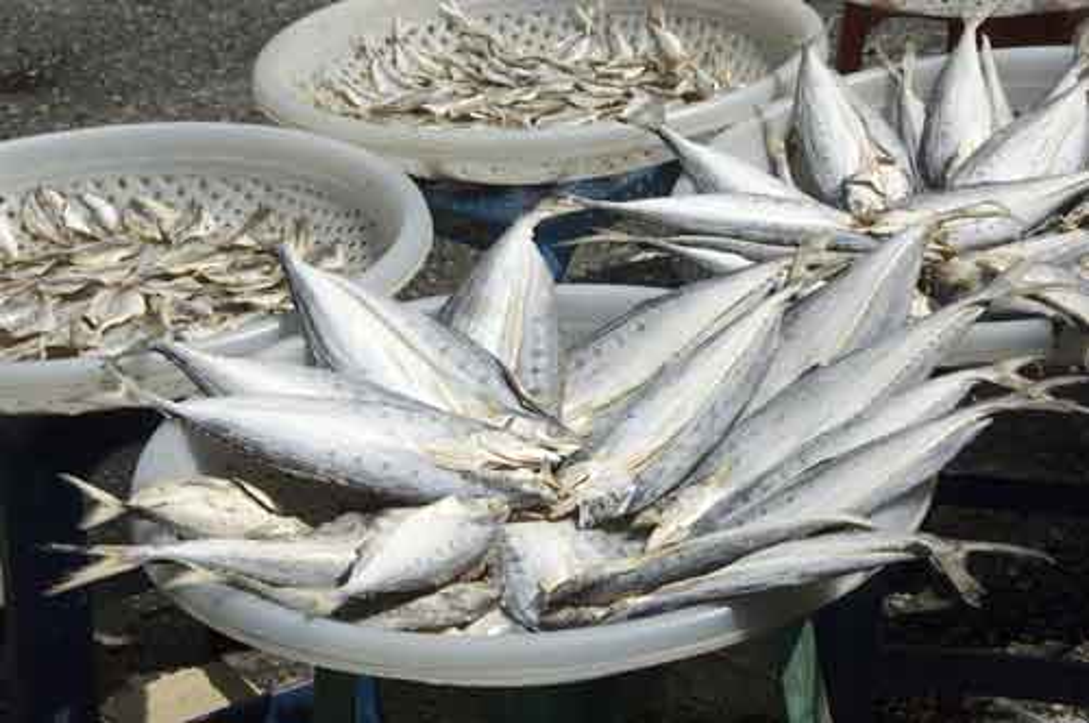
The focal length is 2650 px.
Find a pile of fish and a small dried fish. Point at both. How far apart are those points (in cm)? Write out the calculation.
Pile of fish: at (578, 445), depth ≈ 183.4 cm
Small dried fish: at (194, 508), depth ≈ 178.0 cm
Gap across the image ≈ 26.1 cm
Depth gap = 183.4 - 178.0 = 5.4 cm
Distance = √(gap across the image² + depth gap²) = √(26.1² + 5.4²) = 26.7 cm
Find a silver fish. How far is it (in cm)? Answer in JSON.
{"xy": [802, 571], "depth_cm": 166.9}
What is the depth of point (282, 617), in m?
1.676
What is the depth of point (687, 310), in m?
1.934
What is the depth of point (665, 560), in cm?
170.0
